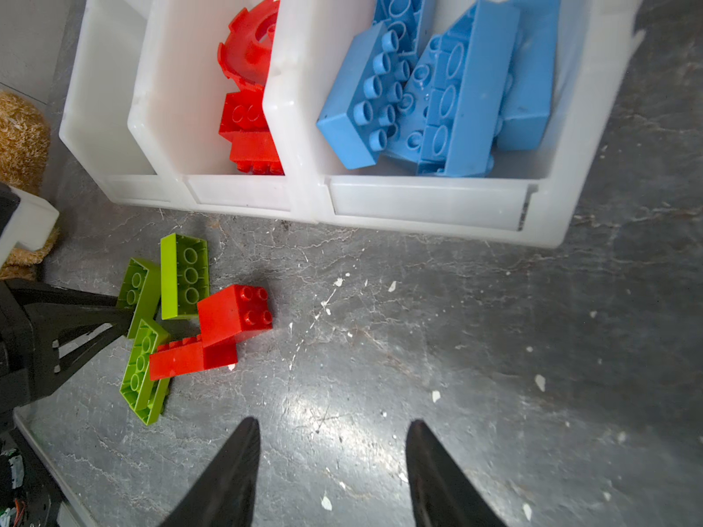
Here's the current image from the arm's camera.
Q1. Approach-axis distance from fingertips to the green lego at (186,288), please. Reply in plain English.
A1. Around 14.3 cm to go.

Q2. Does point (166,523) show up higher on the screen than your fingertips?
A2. No.

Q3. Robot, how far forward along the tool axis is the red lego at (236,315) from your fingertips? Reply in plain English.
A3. The red lego at (236,315): 9.8 cm.

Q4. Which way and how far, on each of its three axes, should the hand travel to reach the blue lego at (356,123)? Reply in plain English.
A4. About 0.7 cm to the right, 8.1 cm up and 8.8 cm forward.

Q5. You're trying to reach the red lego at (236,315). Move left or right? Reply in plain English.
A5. I'd say left.

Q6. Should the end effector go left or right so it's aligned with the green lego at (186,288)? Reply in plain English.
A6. My answer: left.

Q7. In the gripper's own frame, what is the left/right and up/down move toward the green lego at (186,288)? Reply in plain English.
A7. In the gripper's own frame, pointing the fingers straight at the green lego at (186,288) calls for a shift of 12.5 cm to the left and 3.5 cm down.

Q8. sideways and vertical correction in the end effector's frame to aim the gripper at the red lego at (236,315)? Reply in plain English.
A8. The in-plane displacement from the gripper axis to the red lego at (236,315) amounts to 7.0 cm to the left and 2.8 cm down.

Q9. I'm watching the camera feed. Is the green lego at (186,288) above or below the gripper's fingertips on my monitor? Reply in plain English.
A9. In the image, the green lego at (186,288) is above the gripper's fingertips.

